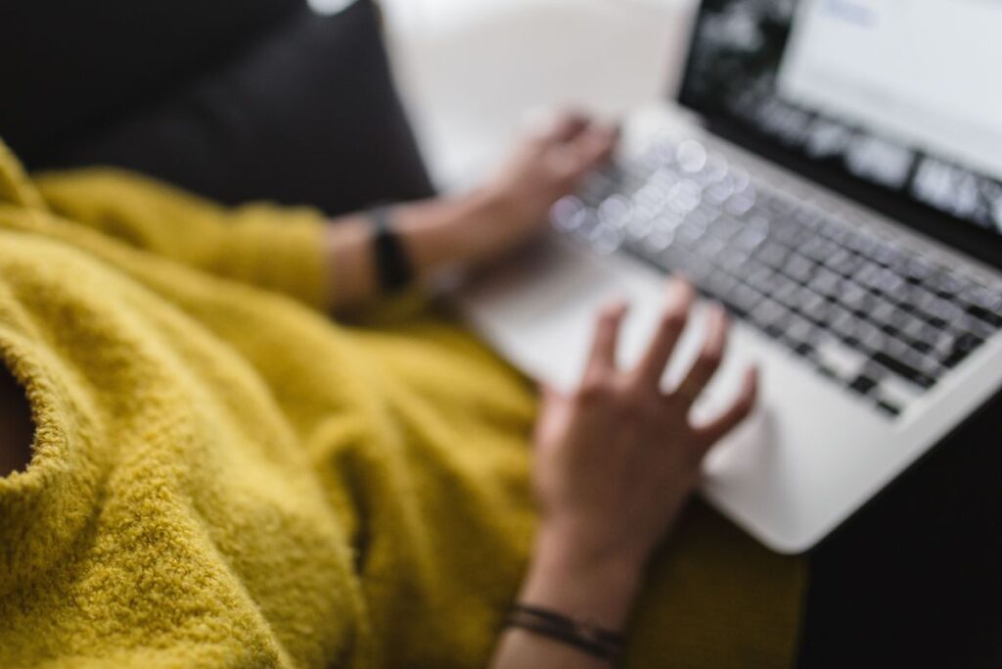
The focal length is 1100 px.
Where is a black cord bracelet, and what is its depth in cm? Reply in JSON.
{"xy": [568, 631], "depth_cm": 57.8}
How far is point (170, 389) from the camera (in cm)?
53.7
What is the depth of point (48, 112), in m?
0.676
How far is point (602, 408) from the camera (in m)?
0.624
